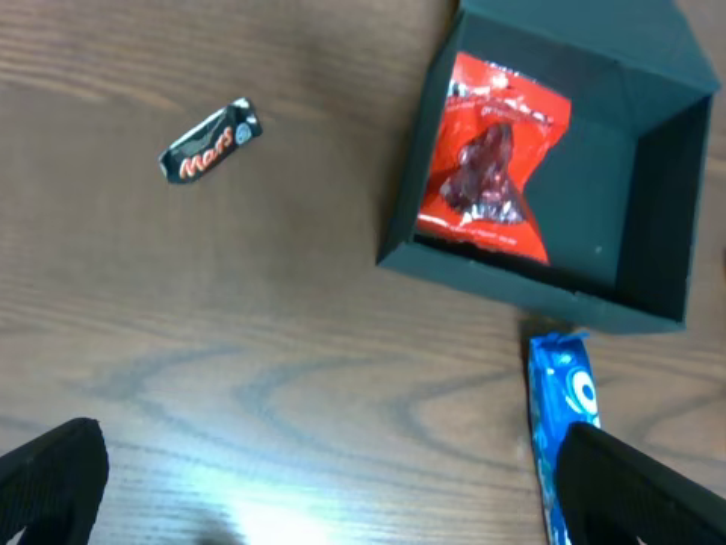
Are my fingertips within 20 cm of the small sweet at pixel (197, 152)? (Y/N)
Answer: N.
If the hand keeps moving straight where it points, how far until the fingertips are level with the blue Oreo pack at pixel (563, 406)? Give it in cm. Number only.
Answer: 19.8
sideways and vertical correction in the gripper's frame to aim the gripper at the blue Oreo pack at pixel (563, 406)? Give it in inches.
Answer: right: 6.6, then down: 6.5
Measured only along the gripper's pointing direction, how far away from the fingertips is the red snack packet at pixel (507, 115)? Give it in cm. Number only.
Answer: 31.1
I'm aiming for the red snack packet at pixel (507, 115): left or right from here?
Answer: right
